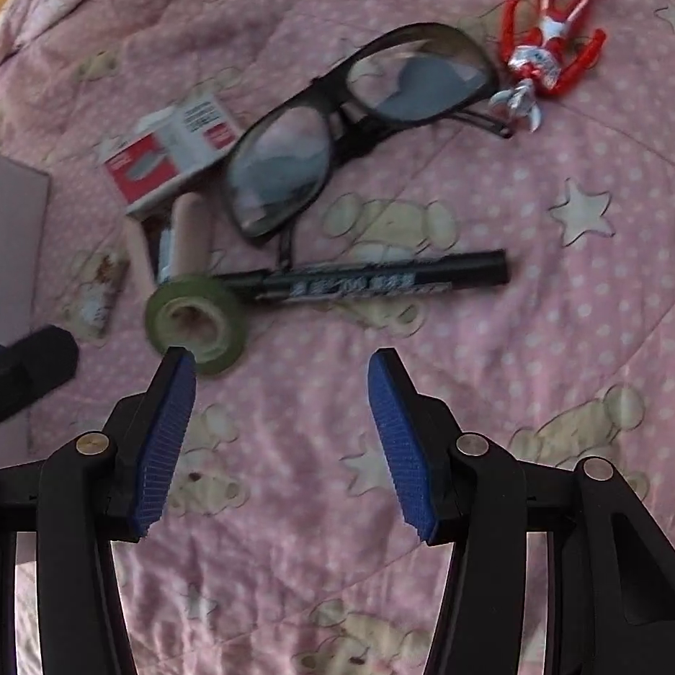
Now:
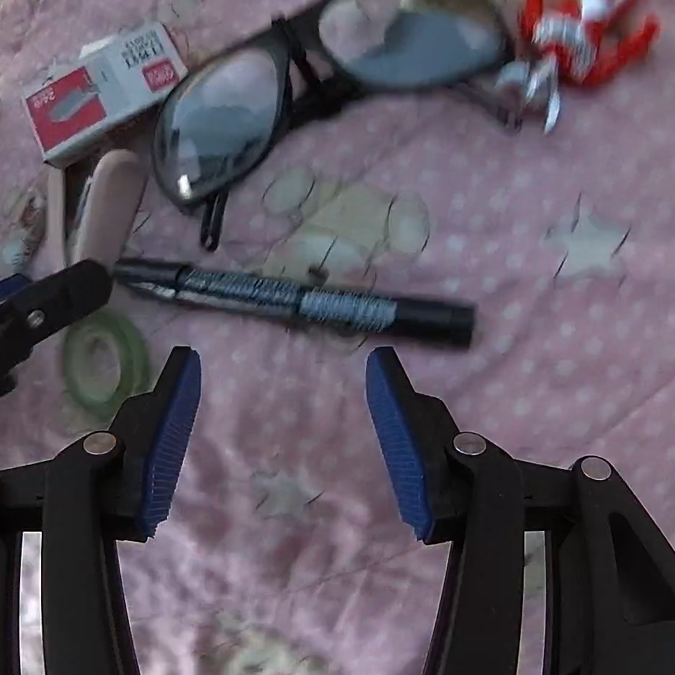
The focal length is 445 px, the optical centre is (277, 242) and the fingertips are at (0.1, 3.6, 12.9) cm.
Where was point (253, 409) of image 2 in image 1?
[336, 399]
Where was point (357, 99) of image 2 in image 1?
[385, 137]
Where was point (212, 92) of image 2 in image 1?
[264, 147]
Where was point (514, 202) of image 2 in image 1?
[519, 191]
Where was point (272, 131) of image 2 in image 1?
[326, 170]
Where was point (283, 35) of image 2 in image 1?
[322, 91]
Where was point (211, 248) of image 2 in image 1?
[286, 269]
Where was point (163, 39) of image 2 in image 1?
[217, 106]
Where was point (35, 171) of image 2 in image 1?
[102, 234]
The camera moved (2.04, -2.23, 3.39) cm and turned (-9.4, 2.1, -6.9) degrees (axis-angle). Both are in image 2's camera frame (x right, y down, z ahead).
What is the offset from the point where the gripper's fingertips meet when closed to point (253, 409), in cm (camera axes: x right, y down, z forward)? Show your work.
Same point in image 1: (336, 399)
Lens distortion: small
Without the rotation = (336, 399) rotated by (9.4, -2.1, 6.9) degrees = (303, 325)
Shift in y = 325 − 409 = -84 px
Pixels from centre = 325 − 242 = 83 px
Depth = (focal length × move down − pixels from centre × move ahead) / shift = (445 × (-2.23) − 83 × 3.39) / (-84) = (-992.35 − 281.37) / (-84) = -1273.72 / (-84) = 15.2 cm
Right of the camera ≈ -0.9 cm
Down from the camera ≈ 6.0 cm
Offset = (right, down, depth) − fingertips = (-0.9, 6.0, 15.2) − (0.1, 3.6, 12.9) = (-1.0, 2.4, 2.3) cm
Is that point where the fingertips would close? no
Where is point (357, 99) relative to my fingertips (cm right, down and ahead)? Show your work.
Same point in image 1: (385, 137)
Lens distortion: small
Without the rotation = (385, 137) rotated by (9.4, -2.1, 6.9) degrees = (390, 71)
Shift in x = 390 − 357 = 33 px
Pixels from centre = 390 − 277 = 113 px
Depth = (focal length × move right − pixels from centre × move ahead) / shift = (445 × 2.04 − 113 × 3.39) / 33 = (907.8 − 383.07) / 33 = 524.73 / 33 = 15.9 cm
Right of the camera ≈ 3.0 cm
Down from the camera ≈ -5.4 cm
Offset = (right, down, depth) − fingertips = (3.0, -5.4, 15.9) − (0.1, 3.6, 12.9) = (2.9, -9.0, 3.0) cm
Is that point where the fingertips would close? no
